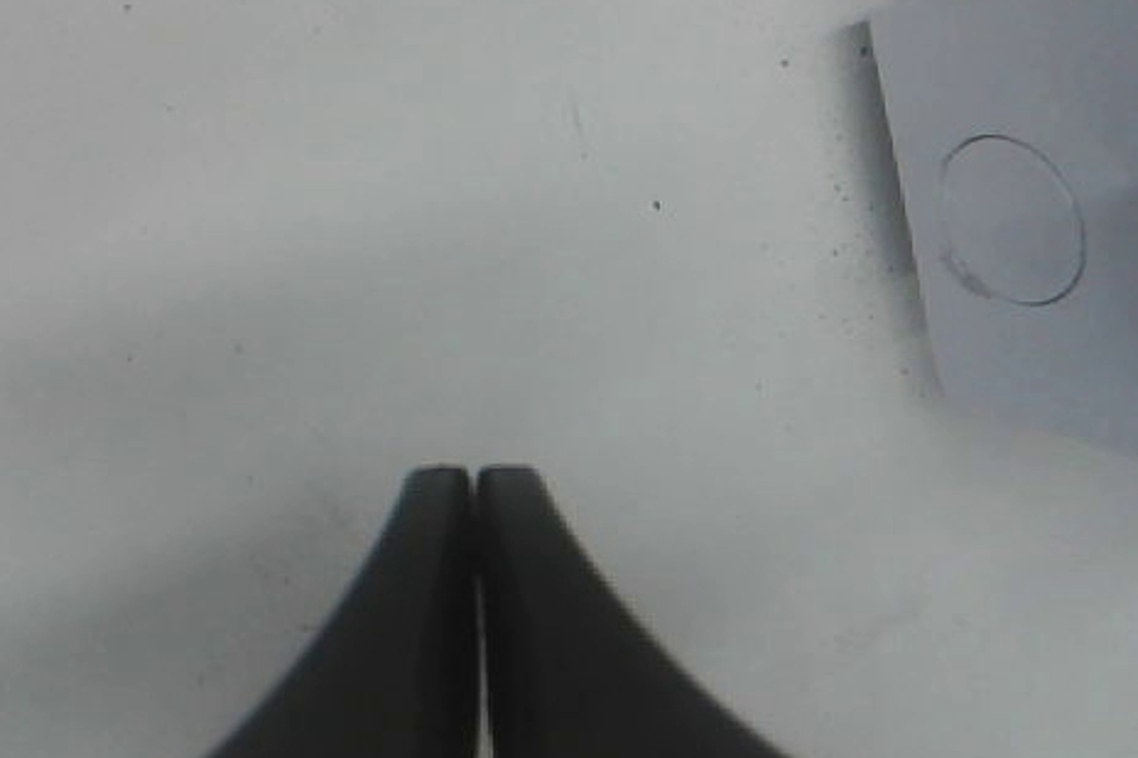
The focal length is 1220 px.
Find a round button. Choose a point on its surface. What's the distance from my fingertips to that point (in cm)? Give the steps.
Where the fingertips would meet: at (464, 554), depth ≈ 12.0 cm
Round button: at (1014, 219), depth ≈ 23.3 cm
Forward = object depth - fingertip depth = 23.3 - 12.0 = 11.3 cm
Right of the fingertips ≈ 10.4 cm
Down from the fingertips ≈ -3.4 cm
Distance = sqrt(forward^2 + right^2 + down^2) = sqrt(11.3^2 + 10.4^2 + (-3.4)^2) = 15.7 cm
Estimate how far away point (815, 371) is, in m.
0.281
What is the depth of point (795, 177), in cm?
27.2
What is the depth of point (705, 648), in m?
0.280
